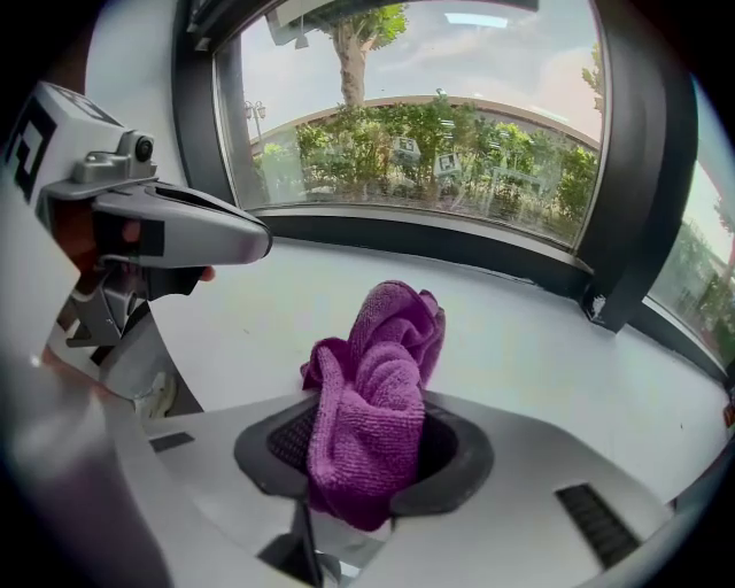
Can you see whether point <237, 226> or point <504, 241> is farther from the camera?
point <504, 241>
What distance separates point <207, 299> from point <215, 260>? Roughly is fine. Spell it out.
twenty-one centimetres
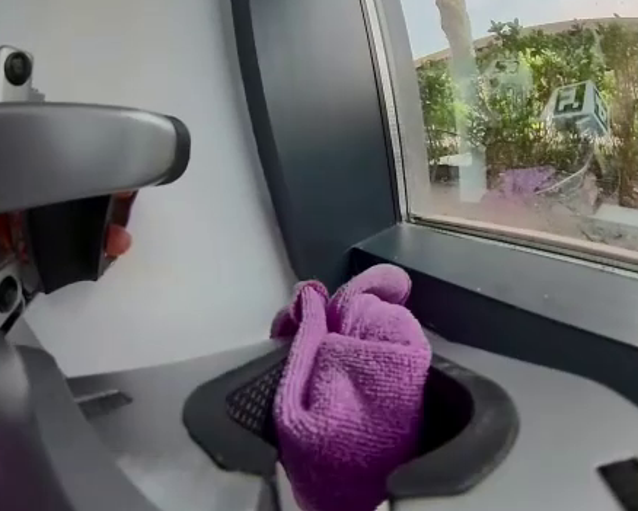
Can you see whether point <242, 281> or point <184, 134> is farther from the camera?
point <242, 281>
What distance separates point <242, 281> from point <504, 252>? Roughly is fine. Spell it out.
twenty-two centimetres
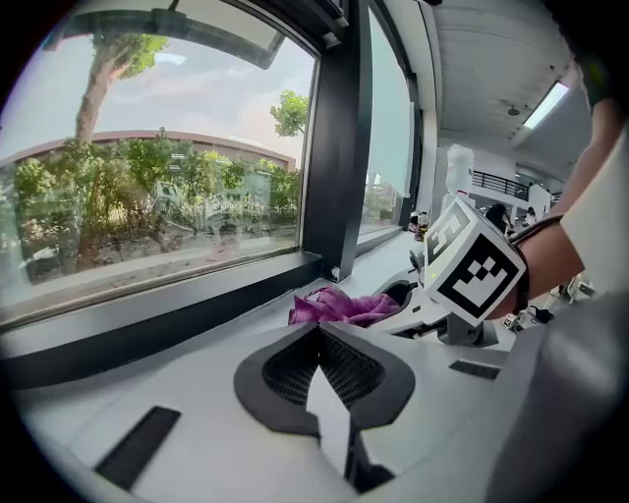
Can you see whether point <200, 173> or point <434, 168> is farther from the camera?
point <434, 168>
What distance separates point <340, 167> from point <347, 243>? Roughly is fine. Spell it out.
sixteen centimetres
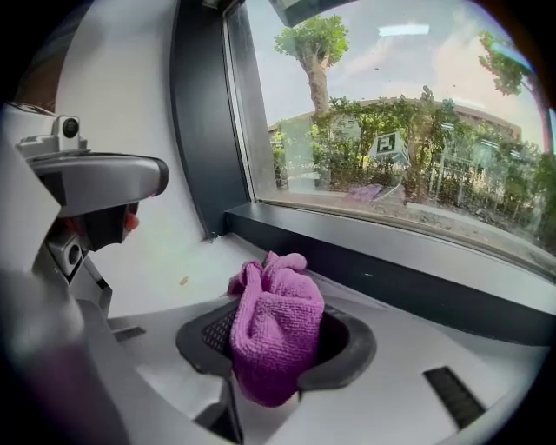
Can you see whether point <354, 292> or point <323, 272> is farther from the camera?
point <323, 272>
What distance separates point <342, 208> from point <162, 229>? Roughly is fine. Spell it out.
thirty-three centimetres
